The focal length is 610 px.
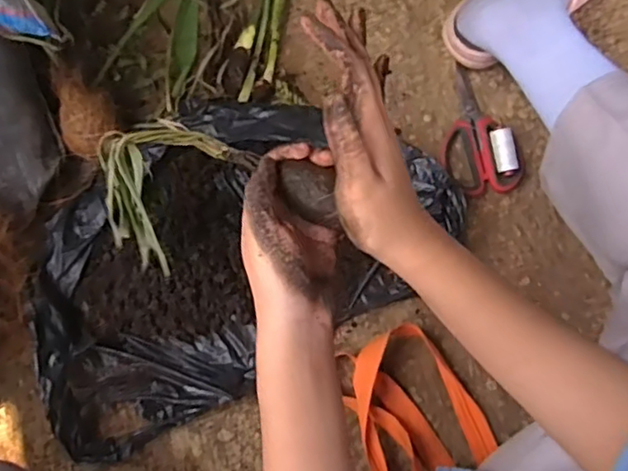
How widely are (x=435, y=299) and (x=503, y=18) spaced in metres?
0.427

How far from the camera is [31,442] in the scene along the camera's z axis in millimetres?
662

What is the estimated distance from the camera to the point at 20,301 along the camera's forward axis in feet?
2.115

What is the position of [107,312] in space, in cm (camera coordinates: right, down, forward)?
(-23.3, 8.7, 68.5)

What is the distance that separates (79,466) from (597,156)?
0.621 meters

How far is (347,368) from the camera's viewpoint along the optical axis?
0.677 metres

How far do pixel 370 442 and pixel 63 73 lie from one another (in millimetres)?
532

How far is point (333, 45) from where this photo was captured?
0.365 meters

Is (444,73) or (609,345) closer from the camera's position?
(609,345)

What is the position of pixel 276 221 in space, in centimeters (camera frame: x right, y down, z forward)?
(-2.3, -0.9, 37.7)

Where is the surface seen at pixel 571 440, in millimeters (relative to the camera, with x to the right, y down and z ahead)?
(172, 137, 407)

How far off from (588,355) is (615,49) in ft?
1.814

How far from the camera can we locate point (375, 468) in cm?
63.8

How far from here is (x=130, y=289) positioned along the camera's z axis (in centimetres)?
68.5

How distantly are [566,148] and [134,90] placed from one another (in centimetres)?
50.7

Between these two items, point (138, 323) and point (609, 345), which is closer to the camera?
point (609, 345)

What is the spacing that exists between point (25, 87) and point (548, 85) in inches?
22.38

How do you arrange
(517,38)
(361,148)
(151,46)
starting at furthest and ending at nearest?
(151,46), (517,38), (361,148)

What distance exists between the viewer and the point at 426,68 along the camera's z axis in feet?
2.527

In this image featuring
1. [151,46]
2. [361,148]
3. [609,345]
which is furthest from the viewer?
[151,46]

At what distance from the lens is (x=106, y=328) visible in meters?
0.683

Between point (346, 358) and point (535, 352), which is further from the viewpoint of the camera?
point (346, 358)

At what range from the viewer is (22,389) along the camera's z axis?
0.673 m
